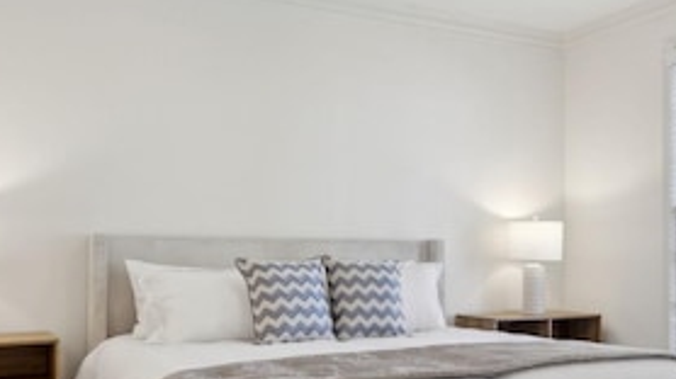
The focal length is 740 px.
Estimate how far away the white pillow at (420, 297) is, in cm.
396.7
